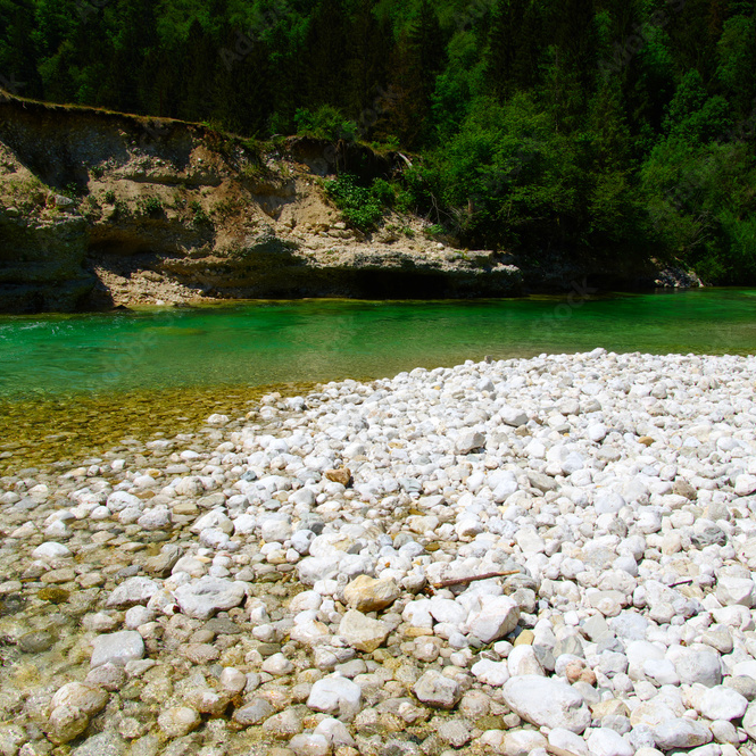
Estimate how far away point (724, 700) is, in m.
2.160
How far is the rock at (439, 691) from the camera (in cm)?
233.4
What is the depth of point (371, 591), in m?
2.924
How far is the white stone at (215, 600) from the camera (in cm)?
290.4
